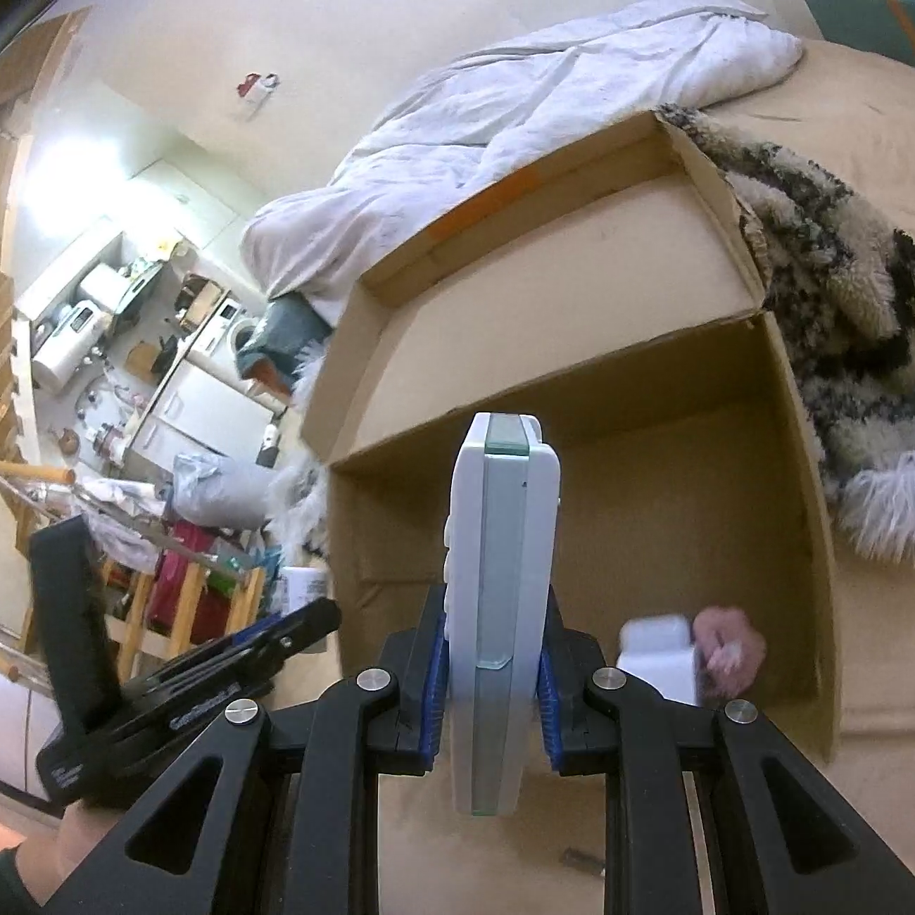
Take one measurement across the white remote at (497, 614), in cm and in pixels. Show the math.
True size ≈ 2.0 cm
Edges: (446, 609), (544, 619)
Size in pixels = sqrt((544 - 446)^2 + (619 - 609)^2) = 99 px
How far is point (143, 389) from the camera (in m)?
2.247
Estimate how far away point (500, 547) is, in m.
0.081
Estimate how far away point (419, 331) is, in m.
0.302
